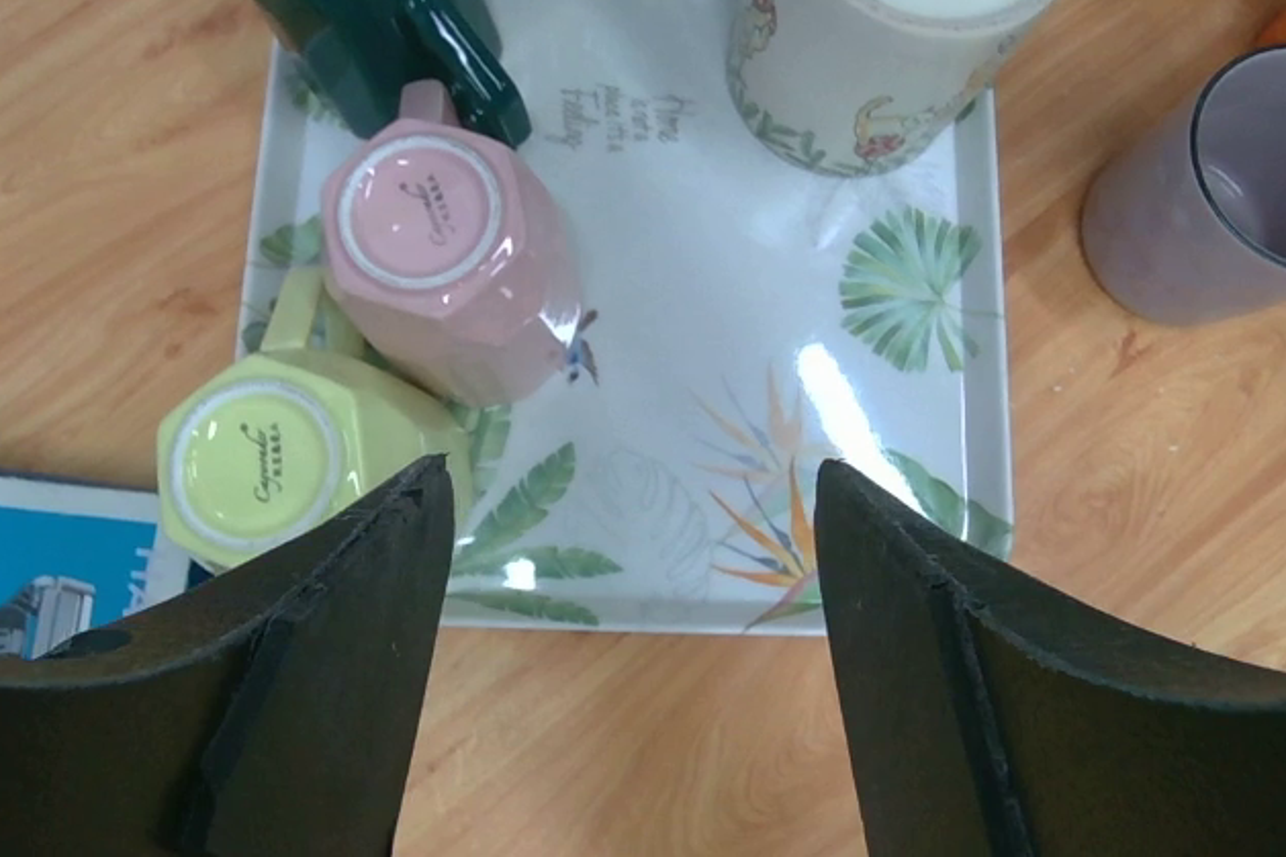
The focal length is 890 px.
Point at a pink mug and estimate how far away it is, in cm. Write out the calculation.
Location: (452, 268)
Endpoints: (375, 347), (532, 175)
Span in the image = sqrt((532 - 375)**2 + (347 - 175)**2) = 233 px
Physical span ~ 7.1 cm
Depth = focal length * physical span / span in the image = 890 * 7.1 / 233 = 27.1 cm
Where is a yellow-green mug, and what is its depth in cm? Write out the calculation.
Location: (295, 432)
Endpoints: (197, 557), (395, 377)
Span in the image = sqrt((395 - 197)**2 + (557 - 377)**2) = 268 px
Physical span ~ 7.6 cm
Depth = focal length * physical span / span in the image = 890 * 7.6 / 268 = 25.2 cm
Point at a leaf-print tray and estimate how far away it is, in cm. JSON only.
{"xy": [794, 289], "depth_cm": 37.3}
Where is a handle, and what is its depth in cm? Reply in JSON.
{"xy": [481, 88], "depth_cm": 32.2}
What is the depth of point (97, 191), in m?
0.378
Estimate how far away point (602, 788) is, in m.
0.338
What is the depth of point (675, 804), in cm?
33.8
